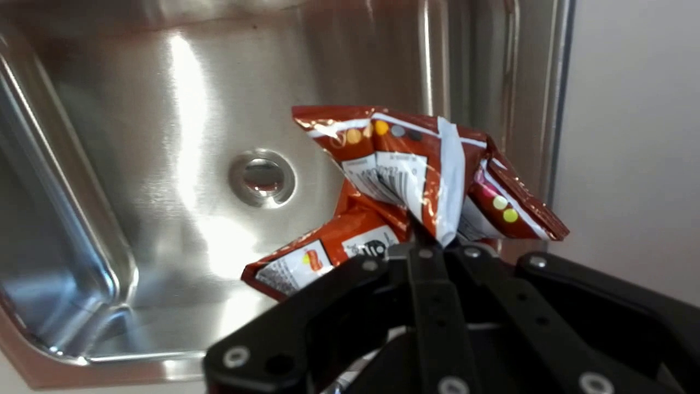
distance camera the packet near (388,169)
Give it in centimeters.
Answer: Looks like 14.7 centimeters.
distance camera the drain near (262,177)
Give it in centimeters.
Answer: Looks like 41.1 centimeters.
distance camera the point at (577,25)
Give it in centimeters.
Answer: Looks like 23.1 centimeters.
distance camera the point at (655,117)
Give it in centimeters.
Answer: Looks like 25.3 centimeters.
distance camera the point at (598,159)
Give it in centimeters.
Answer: Looks like 26.8 centimeters.
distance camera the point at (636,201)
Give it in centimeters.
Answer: Looks like 28.1 centimeters.
